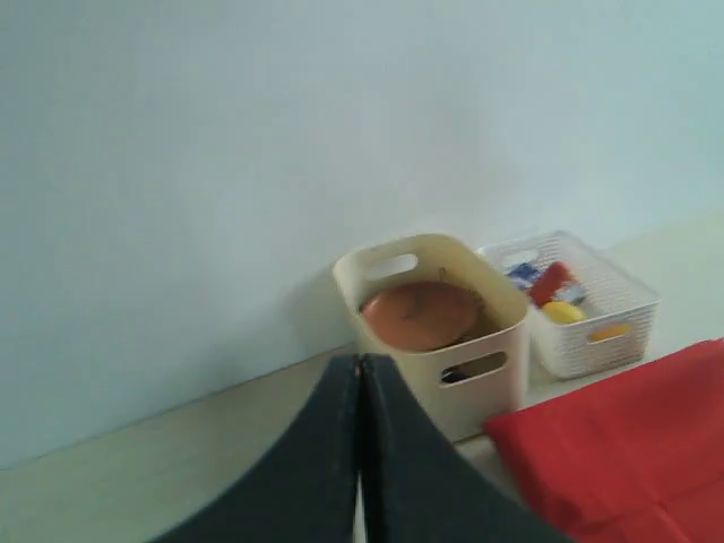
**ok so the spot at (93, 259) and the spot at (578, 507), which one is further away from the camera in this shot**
That would be the spot at (93, 259).

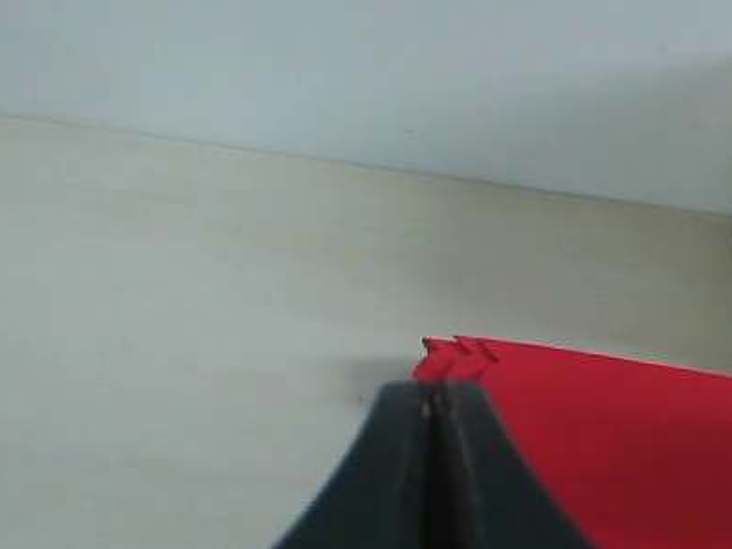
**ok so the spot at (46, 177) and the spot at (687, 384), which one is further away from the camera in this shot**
That would be the spot at (46, 177).

